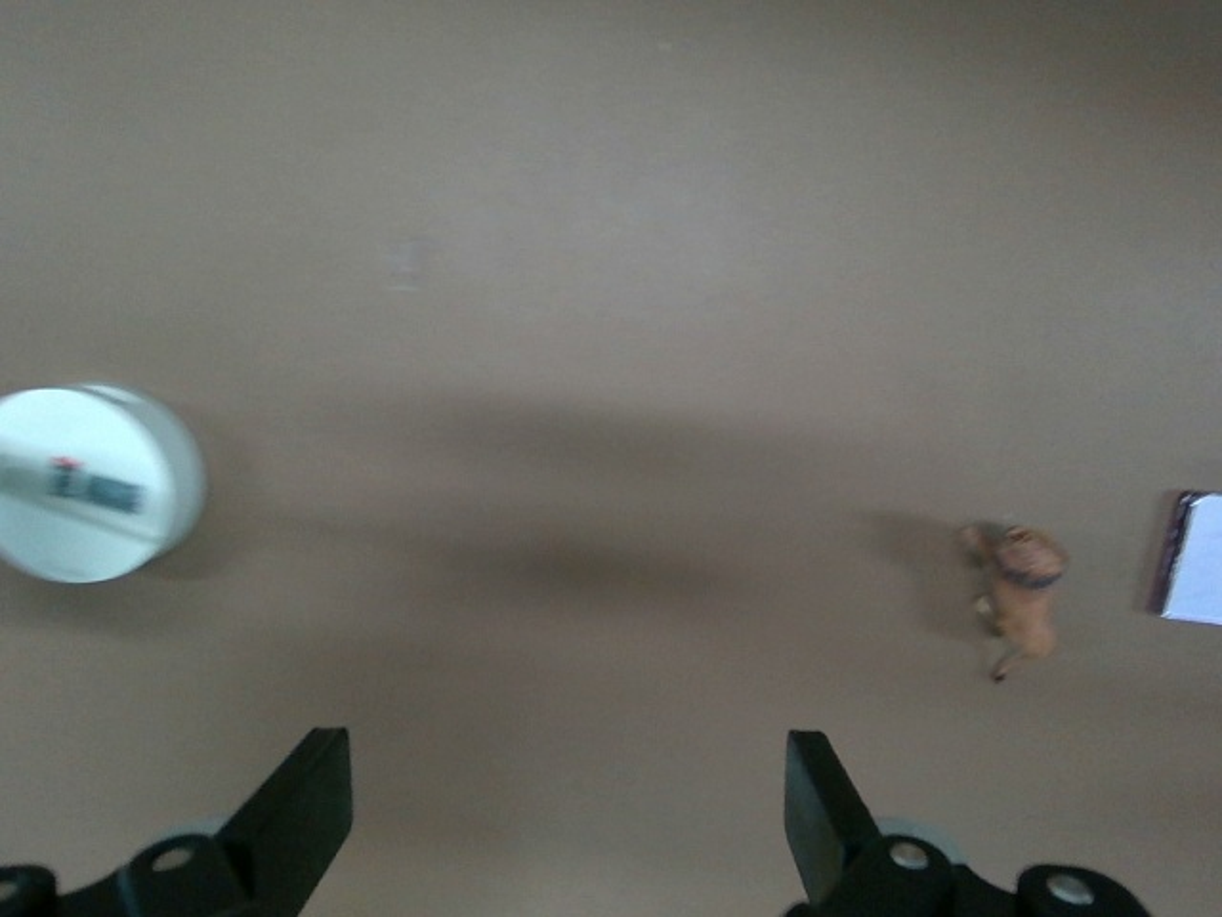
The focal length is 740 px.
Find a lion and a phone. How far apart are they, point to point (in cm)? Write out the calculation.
Lion: pixel (1022, 583), depth ~ 43.1 cm
Phone: pixel (1192, 558), depth ~ 48.1 cm
Offset across the image ~ 14.0 cm
Depth offset = 48.1 - 43.1 = 5.0 cm
Distance = sqrt(offset across the image**2 + depth offset**2) = sqrt(14.0**2 + 5.0**2) = 14.9 cm
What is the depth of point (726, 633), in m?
0.494
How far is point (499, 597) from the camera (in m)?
0.487
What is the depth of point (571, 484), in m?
0.471
